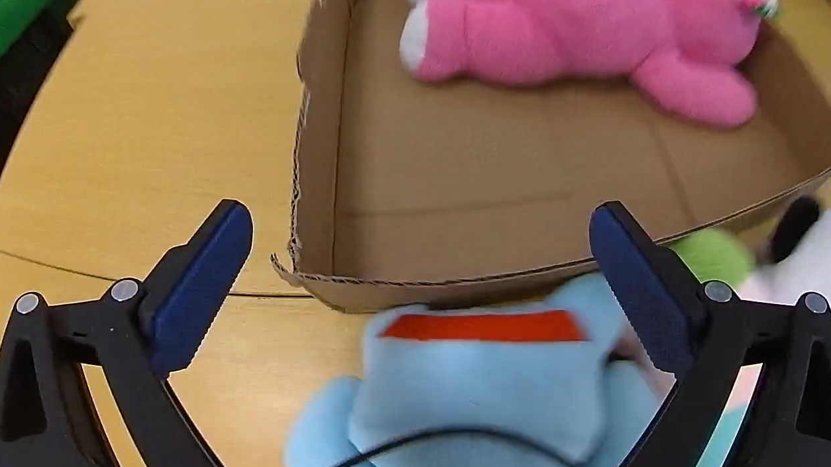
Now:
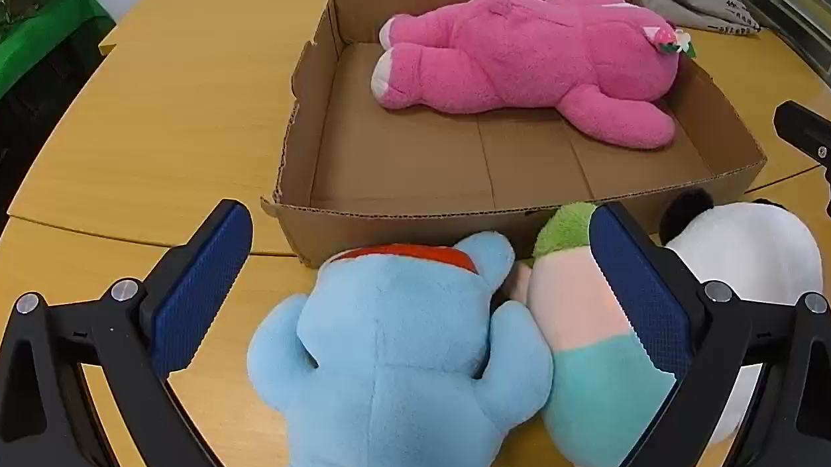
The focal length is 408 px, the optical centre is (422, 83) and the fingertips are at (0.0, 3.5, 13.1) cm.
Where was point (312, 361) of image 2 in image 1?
[372, 466]
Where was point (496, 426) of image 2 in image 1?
out of view
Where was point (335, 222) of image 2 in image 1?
[387, 291]
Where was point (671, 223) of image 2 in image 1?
[782, 243]
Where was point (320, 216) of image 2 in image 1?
[365, 287]
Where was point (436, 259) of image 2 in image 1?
[532, 339]
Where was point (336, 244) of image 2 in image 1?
[385, 299]
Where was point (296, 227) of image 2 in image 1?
[329, 291]
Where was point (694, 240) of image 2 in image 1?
[812, 266]
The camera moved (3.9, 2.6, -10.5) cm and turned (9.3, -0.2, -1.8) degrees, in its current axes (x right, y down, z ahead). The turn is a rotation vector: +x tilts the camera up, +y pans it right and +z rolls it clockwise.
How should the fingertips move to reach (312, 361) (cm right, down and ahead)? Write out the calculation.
In image 1: (372, 466)
Lens distortion: too large to triangulate
Depth ≈ 19.4 cm
Right of the camera ≈ -6.5 cm
Down from the camera ≈ 16.4 cm
From the fingertips = (right, down, depth) - fingertips = (-6.5, 16.4, 19.4) - (0.0, 3.5, 13.1) = (-6.5, 12.9, 6.3) cm
Between the fingers? no
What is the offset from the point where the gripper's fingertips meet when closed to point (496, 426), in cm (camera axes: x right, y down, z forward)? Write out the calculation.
In image 1: out of view, so can't triangulate
Depth ≈ 15.4 cm
Right of the camera ≈ 3.8 cm
Down from the camera ≈ 17.9 cm
From the fingertips = (right, down, depth) - fingertips = (3.8, 17.9, 15.4) - (0.0, 3.5, 13.1) = (3.8, 14.4, 2.3) cm
Between the fingers? no
